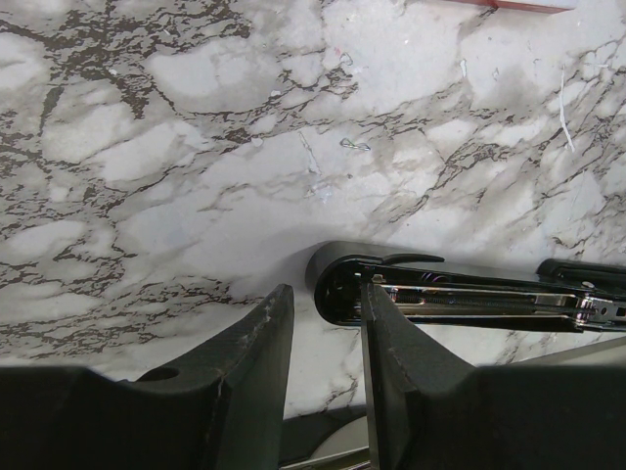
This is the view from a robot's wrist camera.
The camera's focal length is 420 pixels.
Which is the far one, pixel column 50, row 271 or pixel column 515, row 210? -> pixel column 515, row 210
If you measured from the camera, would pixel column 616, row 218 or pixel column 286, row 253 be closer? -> pixel column 286, row 253
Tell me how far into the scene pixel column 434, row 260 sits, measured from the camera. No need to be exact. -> 18 cm
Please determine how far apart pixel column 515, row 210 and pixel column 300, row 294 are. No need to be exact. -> 11 cm
